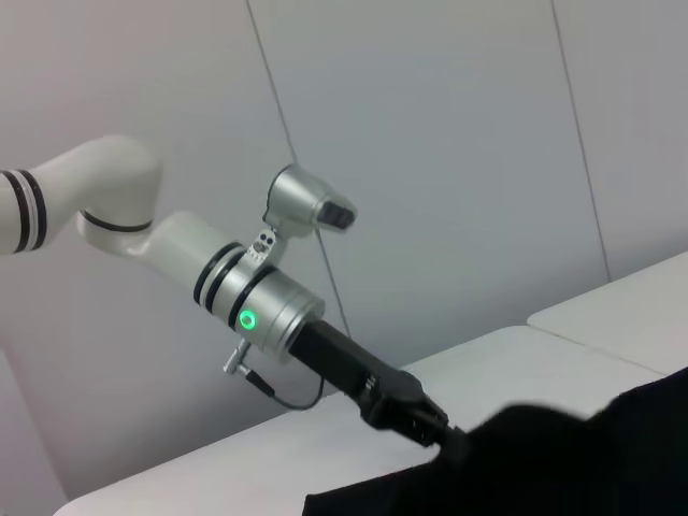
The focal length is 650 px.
**Question:** How much farther off is point column 20, row 457 than point column 387, row 461?
a. 4.1 inches
b. 2.0 inches
c. 0.9 inches
d. 8.6 inches
**Answer:** d.

**Question:** Point column 409, row 467 nearer to the lens than point column 309, row 18?
a. Yes
b. No
**Answer:** a.

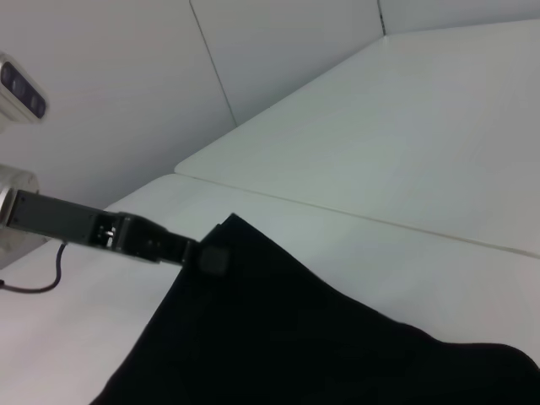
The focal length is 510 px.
**Question:** How much farther off is point column 294, row 126 than point column 288, row 209?
a. 9.3 inches
b. 2.1 inches
c. 4.4 inches
**Answer:** a.

**Question:** Point column 165, row 208 nearer to the lens than point column 57, row 193?
a. No
b. Yes
**Answer:** b.

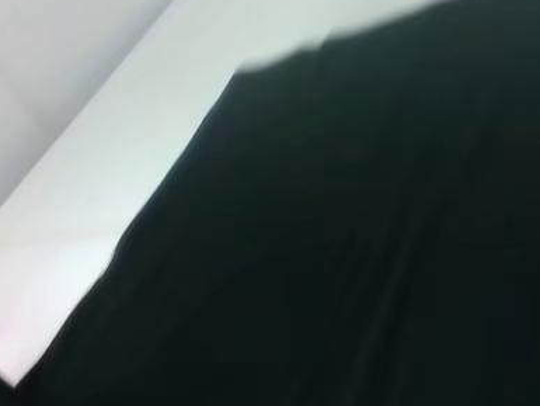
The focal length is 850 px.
**Question:** How much farther off is point column 93, row 56 than point column 516, row 285?
a. 60.2 inches
b. 27.1 inches
c. 40.4 inches
**Answer:** b.

**Question:** Point column 103, row 224 nearer to the lens than point column 312, row 290?
a. No
b. Yes
**Answer:** a.

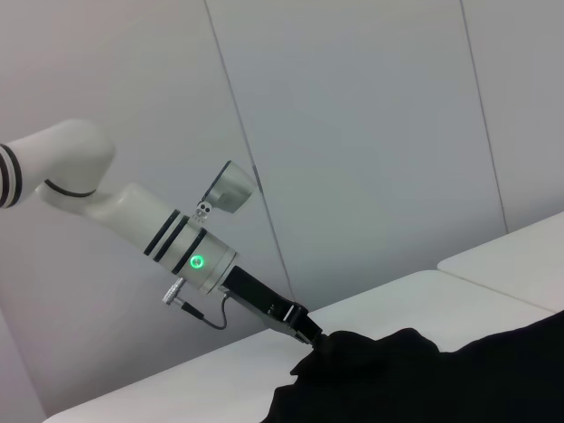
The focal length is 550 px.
**Question:** How much farther off is point column 488, row 213 than point column 61, row 29?
a. 4.5 inches
b. 2.1 inches
c. 3.0 inches
d. 6.6 inches
**Answer:** d.

